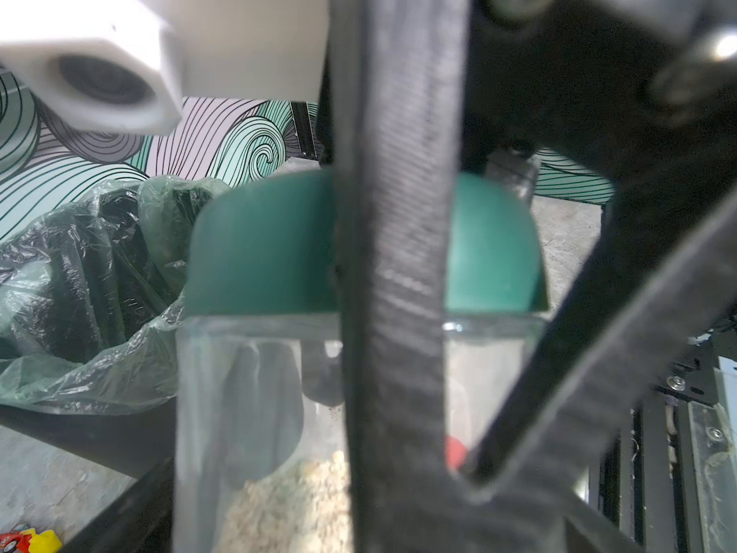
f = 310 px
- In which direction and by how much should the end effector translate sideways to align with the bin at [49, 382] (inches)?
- My estimate is 5.5 inches left.
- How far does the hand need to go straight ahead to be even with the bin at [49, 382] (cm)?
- Approximately 4.9 centimeters.
